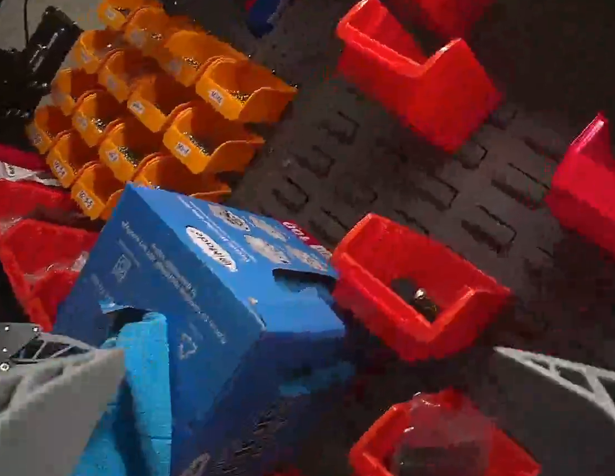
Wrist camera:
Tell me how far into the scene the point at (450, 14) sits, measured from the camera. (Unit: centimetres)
51.8 centimetres

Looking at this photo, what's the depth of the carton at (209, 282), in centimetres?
36.4 centimetres

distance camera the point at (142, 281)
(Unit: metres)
0.399 metres

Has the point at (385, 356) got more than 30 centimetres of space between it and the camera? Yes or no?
yes

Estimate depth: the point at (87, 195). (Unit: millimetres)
729 millimetres

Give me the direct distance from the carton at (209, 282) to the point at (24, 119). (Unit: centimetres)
56.7 centimetres

